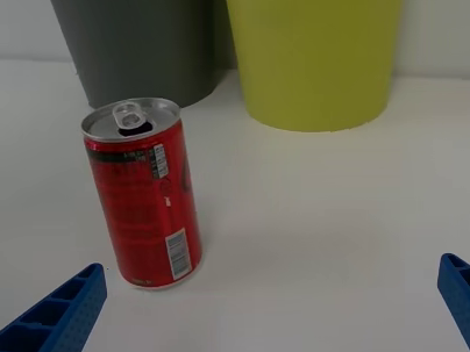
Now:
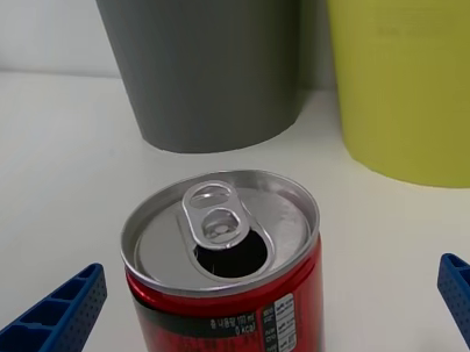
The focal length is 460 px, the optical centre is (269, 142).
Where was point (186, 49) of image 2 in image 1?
[122, 36]
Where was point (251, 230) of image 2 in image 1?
[146, 122]
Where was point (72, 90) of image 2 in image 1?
[27, 73]
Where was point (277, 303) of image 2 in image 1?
[155, 147]
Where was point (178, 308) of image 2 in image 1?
[108, 149]
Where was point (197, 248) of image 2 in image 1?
[119, 129]
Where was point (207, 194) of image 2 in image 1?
[125, 108]
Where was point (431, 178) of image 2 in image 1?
[299, 125]
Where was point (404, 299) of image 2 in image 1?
[264, 192]
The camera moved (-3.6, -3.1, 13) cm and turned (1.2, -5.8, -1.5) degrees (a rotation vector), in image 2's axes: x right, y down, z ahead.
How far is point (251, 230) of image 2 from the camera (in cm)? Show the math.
Same point in image 1: (146, 122)
Lens distortion: small
Corrected for the turn = (146, 122) rotated by (-1.2, 5.8, 1.5) degrees = (195, 129)
Disparity in y = 129 - 230 = -101 px
Pixels from centre = 129 - 142 = -13 px
Depth = (focal length × move down - pixels from centre × move ahead) / disparity = (460 × (-3.1) - (-13) × 13) / (-101) = (-1426 - (-169)) / (-101) = -1257 / (-101) = 12.4 cm
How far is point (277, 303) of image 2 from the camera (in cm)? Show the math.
Same point in image 1: (155, 147)
Lens distortion: small
Corrected for the turn = (155, 147) rotated by (-1.2, 5.8, 1.5) degrees = (203, 154)
Disparity in y = 154 - 303 = -149 px
Pixels from centre = 154 - 142 = 12 px
Depth = (focal length × move down - pixels from centre × move ahead) / disparity = (460 × (-3.1) - 12 × 13) / (-149) = (-1426 - 156) / (-149) = -1582 / (-149) = 10.6 cm
